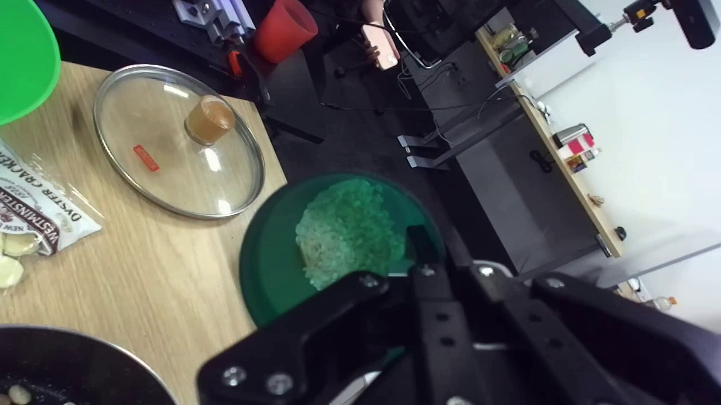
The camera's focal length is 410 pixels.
**Question:** Farther one, the surface at x=59, y=282 or the surface at x=127, y=146?
**Answer:** the surface at x=127, y=146

**Question:** Depth-wise, the surface at x=289, y=70 or the surface at x=542, y=46: which comes first?
**Answer:** the surface at x=289, y=70

**Question:** Using depth, how far is the surface at x=127, y=146 from the surface at x=289, y=70?
**Answer:** roughly 0.39m

**Question:** Estimate how far from the lens the surface at x=444, y=118 is.
**Answer:** roughly 3.86m

**Question:** Depth to the surface at x=507, y=187, please.
**Answer:** roughly 3.69m

**Question:** How far is the surface at x=648, y=180 from where the picture was taken?
**Answer:** roughly 2.95m

**Question:** I'd like to know the distance between the surface at x=648, y=180 and the surface at x=507, y=187.
**Answer:** roughly 1.05m

